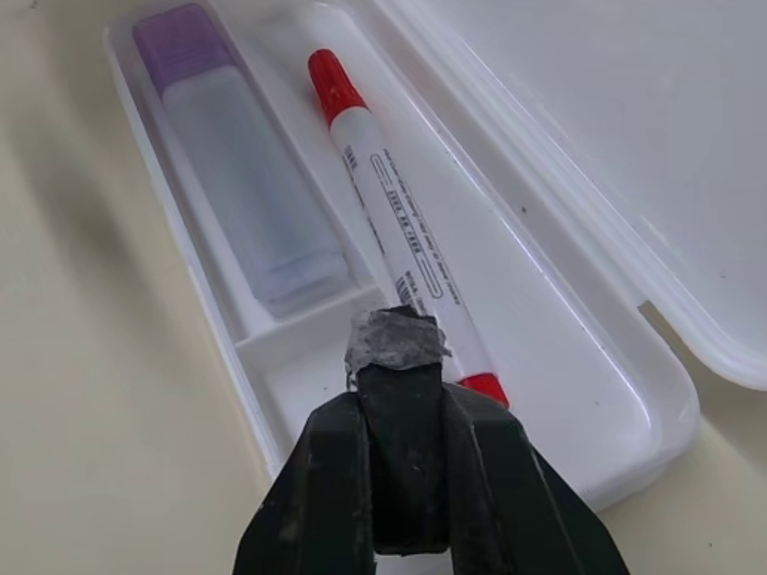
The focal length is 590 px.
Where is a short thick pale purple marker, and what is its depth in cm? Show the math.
Pixel: (234, 174)
Edge pixels: (198, 178), (281, 136)
Apparent size = sqrt((281 - 198)^2 + (178 - 136)^2) = 93 px
Physical size ≈ 2.9 cm
Depth = focal length * physical size / apparent size = 590 * 2.9 / 93 = 18.4 cm
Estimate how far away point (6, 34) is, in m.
0.227
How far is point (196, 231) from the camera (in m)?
0.175
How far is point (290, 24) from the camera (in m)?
0.213
